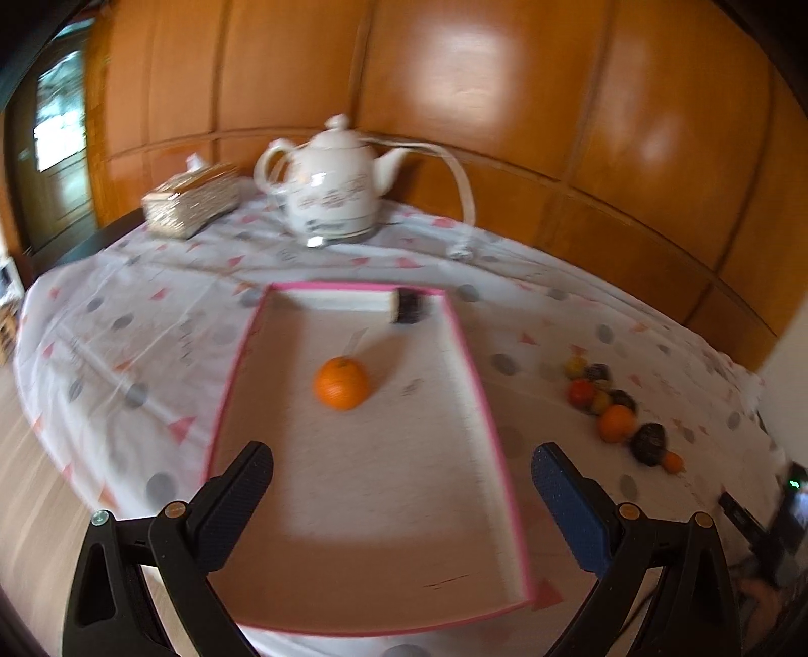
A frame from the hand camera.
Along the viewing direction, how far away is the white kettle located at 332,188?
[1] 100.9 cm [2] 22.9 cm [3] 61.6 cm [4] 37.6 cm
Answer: 4
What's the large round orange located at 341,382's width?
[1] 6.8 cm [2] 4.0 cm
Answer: 2
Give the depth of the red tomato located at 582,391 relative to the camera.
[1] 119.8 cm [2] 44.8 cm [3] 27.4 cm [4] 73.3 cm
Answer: 3
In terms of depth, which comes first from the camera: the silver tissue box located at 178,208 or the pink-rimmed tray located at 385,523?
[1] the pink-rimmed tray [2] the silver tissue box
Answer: 1
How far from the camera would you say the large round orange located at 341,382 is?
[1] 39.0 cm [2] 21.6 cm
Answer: 2
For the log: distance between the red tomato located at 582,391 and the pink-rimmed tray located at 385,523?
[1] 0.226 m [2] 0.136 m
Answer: 1
